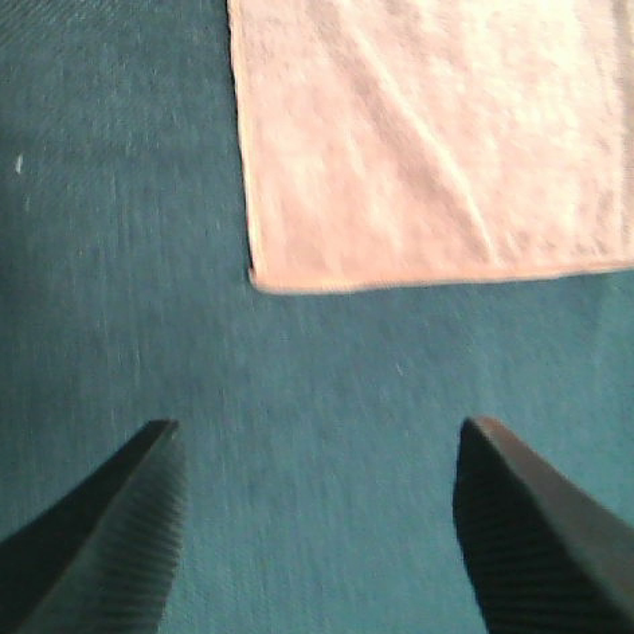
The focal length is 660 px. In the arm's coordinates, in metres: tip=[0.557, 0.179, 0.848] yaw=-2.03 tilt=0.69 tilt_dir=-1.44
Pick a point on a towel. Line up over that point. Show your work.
Towel: pixel (450, 134)
Going straight down, the gripper lands at: (108, 385)
Error right in the image ≈ 0.169 m
Error up in the image ≈ 0.110 m
Image right, in the arm's axes = (cos(yaw), sin(yaw)) = (cos(-2.03), sin(-2.03)) = (-0.443, -0.896)
Image up, in the arm's axes = (-sin(yaw), cos(yaw)) = (0.896, -0.443)
Move = error right · image right + error up · image up = 0.169 · (-0.443, -0.896) + 0.110 · (0.896, -0.443) = (0.024, -0.200) m
New position = tip + move = (0.557, 0.179) + (0.024, -0.200) = (0.581, -0.021) m
Length of the move = √(0.024² + (-0.200)²) = 0.201 m
Lined up to begin with (within 0.02 m)? 0.201 ≥ 0.02, so no
